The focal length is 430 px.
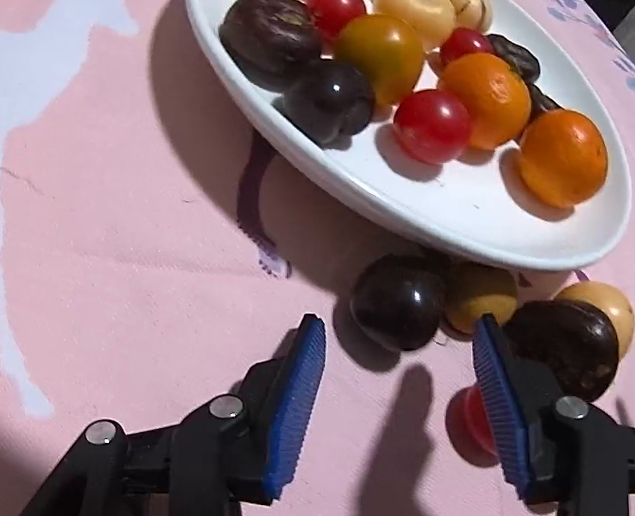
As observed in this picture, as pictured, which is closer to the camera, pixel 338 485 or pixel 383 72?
pixel 338 485

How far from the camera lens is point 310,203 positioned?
0.153 meters

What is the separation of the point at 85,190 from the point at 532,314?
15.5cm

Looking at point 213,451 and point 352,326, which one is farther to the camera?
point 352,326

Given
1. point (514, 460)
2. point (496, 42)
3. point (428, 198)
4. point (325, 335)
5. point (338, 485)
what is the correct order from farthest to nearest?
point (496, 42) → point (428, 198) → point (325, 335) → point (338, 485) → point (514, 460)

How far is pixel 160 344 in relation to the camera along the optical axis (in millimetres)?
113

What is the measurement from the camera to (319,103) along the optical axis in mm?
132

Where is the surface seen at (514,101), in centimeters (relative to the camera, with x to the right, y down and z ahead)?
(8.4, -6.8, 16.2)

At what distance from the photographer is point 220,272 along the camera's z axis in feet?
0.425

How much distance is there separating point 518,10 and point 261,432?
31.5 centimetres

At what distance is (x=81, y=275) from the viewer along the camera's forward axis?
11.1cm

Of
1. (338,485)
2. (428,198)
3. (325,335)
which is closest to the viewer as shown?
(338,485)

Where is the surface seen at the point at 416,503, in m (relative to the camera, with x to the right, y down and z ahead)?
(0.027, 0.078, 0.116)

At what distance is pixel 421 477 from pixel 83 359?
4.13 inches

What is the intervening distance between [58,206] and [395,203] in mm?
102

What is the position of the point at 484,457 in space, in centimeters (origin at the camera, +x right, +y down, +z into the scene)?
(5.5, 7.1, 13.0)

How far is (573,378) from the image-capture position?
0.124 meters

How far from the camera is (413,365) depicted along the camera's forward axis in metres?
0.138

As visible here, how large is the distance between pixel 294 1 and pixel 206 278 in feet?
0.371

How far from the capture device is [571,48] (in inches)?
14.20

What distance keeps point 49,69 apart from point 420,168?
0.157 m

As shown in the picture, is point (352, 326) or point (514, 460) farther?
point (352, 326)

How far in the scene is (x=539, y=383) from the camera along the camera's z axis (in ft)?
0.273
